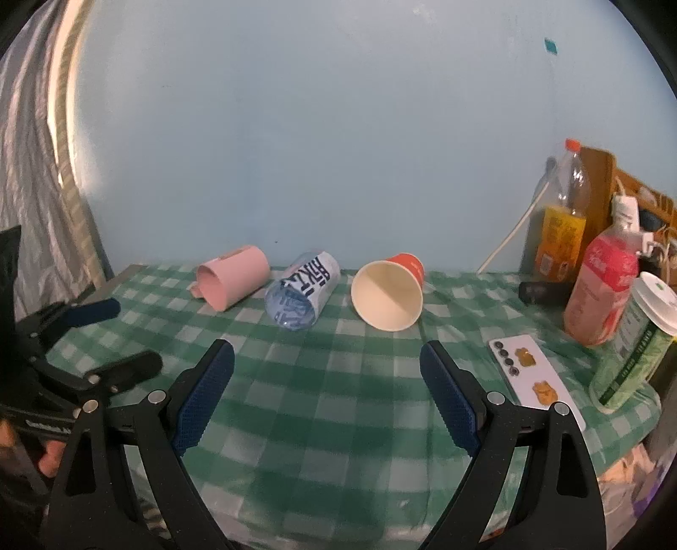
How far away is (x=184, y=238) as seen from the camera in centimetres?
48.9

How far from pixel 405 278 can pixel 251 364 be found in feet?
0.653

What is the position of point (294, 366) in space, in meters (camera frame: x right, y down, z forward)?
(-0.038, 0.095, 0.267)

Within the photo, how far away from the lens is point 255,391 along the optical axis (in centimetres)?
23.6

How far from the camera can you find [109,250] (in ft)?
1.775

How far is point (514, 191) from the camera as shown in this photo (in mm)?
357

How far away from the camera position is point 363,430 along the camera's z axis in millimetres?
195

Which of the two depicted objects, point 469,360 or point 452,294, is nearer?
point 469,360

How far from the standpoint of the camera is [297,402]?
0.741ft

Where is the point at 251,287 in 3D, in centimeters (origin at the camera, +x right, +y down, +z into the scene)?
(-11.6, 1.4, 37.4)

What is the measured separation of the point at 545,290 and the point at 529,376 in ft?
0.611

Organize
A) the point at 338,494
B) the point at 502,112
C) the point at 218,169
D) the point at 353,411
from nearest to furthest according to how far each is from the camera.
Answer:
the point at 338,494 → the point at 353,411 → the point at 502,112 → the point at 218,169

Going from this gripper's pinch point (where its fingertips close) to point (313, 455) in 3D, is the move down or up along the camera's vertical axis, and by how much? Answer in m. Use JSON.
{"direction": "down", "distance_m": 0.106}

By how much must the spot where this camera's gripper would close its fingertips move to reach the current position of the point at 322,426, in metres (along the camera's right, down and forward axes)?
(-0.008, 0.092, 0.071)

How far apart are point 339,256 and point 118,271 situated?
0.639 meters

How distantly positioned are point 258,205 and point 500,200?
427 millimetres

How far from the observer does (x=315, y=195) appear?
418mm

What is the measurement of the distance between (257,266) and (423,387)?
277mm

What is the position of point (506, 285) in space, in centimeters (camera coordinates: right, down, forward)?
(30.6, 1.4, 38.0)

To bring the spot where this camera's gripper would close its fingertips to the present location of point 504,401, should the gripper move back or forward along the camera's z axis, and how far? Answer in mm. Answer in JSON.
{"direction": "back", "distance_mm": 65}

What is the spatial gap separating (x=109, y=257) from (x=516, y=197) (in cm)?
99.0

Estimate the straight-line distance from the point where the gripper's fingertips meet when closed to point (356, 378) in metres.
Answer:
0.139

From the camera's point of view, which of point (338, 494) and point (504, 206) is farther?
point (504, 206)

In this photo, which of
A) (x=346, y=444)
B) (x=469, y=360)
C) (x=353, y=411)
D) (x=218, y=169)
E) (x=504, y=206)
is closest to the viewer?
(x=346, y=444)

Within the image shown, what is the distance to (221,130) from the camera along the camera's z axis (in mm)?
377

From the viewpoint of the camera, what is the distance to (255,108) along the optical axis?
0.355m

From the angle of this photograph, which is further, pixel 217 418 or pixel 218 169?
pixel 218 169
